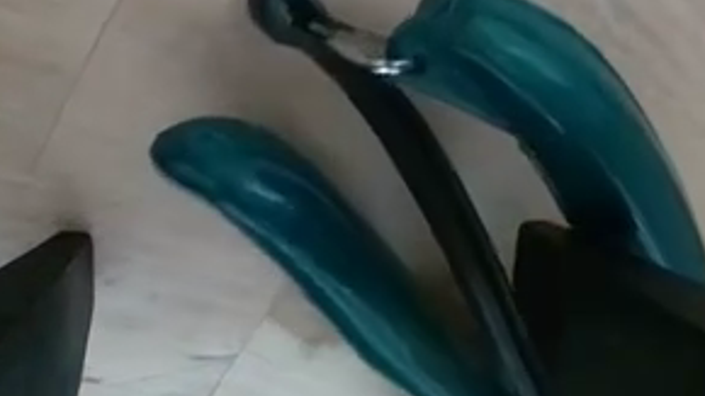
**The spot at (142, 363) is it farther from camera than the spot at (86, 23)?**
yes

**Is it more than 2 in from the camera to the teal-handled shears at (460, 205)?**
yes

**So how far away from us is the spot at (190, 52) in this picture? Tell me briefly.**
Measured from the camera, the spot at (190, 52) is 3.4 in away.

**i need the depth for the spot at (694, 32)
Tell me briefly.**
The distance from the camera to the spot at (694, 32) is 4.3 in.

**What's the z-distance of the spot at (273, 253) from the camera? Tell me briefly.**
Seen from the camera, the spot at (273, 253) lies at a depth of 3.7 in.

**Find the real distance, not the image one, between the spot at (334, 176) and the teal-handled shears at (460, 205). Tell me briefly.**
Going straight from the spot at (334, 176) to the teal-handled shears at (460, 205) covers 0.6 in.

